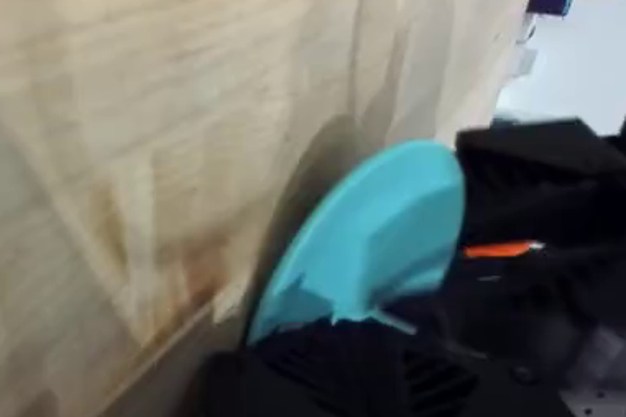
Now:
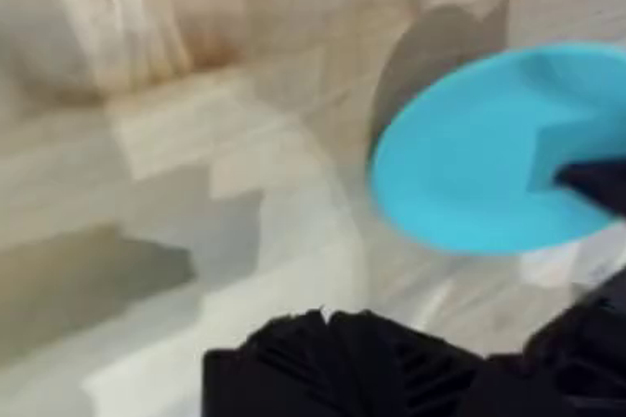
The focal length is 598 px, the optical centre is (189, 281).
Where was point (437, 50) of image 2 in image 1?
hidden
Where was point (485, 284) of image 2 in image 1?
hidden
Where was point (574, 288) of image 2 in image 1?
hidden
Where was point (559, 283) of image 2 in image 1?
hidden
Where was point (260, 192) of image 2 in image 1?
hidden
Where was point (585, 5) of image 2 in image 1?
[414, 119]
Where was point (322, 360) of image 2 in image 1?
on the gripper
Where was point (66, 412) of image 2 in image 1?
out of view
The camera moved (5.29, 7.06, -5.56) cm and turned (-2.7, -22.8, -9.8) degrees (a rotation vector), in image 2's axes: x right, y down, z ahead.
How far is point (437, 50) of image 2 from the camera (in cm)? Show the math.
In image 1: hidden, so can't triangulate
Depth ≈ 25.0 cm
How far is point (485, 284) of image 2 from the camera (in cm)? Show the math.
In image 1: hidden, so can't triangulate
Depth ≈ 39.8 cm
